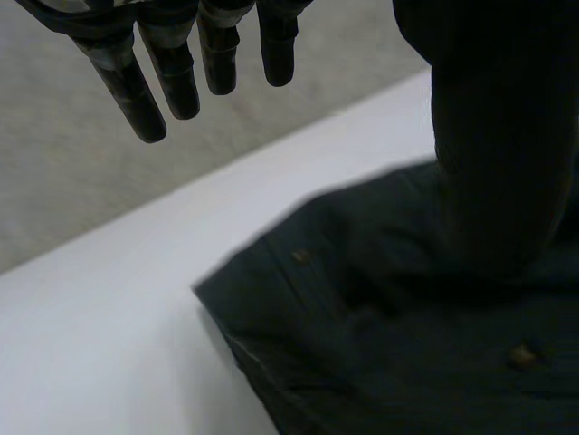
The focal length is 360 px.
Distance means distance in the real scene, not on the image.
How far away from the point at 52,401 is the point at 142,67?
1.722 feet

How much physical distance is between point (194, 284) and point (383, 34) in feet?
2.373

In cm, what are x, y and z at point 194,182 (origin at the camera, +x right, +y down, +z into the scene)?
(-19.5, -7.7, 72.7)

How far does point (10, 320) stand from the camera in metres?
0.494

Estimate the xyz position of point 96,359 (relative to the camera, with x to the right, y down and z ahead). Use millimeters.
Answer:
(-208, 149, 378)

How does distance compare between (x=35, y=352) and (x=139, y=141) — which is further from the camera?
(x=139, y=141)

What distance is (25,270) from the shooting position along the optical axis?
61.5 centimetres

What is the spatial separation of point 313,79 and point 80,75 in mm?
451

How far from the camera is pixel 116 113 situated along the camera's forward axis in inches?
24.66

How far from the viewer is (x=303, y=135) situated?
0.768 m

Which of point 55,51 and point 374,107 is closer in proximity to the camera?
point 55,51

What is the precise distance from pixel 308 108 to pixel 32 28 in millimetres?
507

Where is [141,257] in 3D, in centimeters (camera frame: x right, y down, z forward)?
(-22.1, 5.5, 52.5)

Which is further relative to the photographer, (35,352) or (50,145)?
(50,145)

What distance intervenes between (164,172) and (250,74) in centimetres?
26.1

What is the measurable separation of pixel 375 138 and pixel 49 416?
578 mm

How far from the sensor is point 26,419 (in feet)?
1.113

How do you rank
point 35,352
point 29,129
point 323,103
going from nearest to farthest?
point 35,352 < point 29,129 < point 323,103

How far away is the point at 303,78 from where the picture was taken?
768mm

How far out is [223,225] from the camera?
525 millimetres

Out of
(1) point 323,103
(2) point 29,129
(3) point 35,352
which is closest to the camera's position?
(3) point 35,352

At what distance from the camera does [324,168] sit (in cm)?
58.0

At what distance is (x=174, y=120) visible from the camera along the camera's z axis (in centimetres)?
67.5
